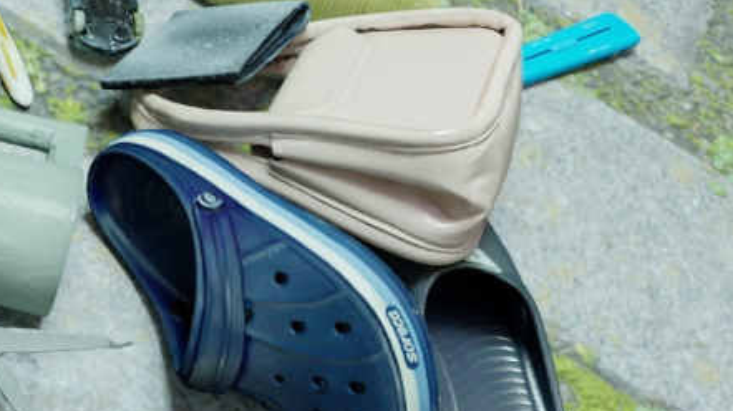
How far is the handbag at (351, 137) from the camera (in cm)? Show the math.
Endpoints: (128, 108), (521, 108)
Actual size ≈ 23.8 cm
Apparent size = 521 − 128 = 393 px
Focal length ≈ 1520 px
Distance = focal length × actual size ÷ apparent size = 1520 × 23.8 ÷ 393 = 92.1 cm
